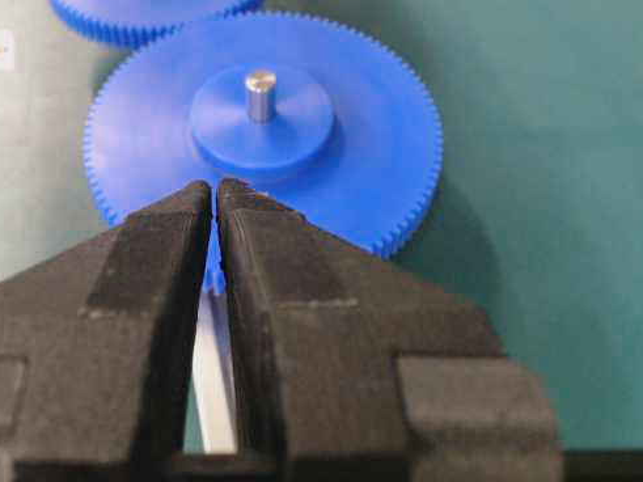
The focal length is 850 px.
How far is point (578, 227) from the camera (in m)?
0.381
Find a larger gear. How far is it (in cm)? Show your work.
Position in the image: (366, 169)
Edge pixels: (91, 106), (441, 146)
Apparent span = √((441 - 91)² + (146 - 106)²) = 352 px
Physical span ≈ 14.8 cm
Distance = focal length · physical span / apparent span = 850 · 14.8 / 352 = 35.7 cm
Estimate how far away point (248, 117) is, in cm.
34.9
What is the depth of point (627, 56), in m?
0.446
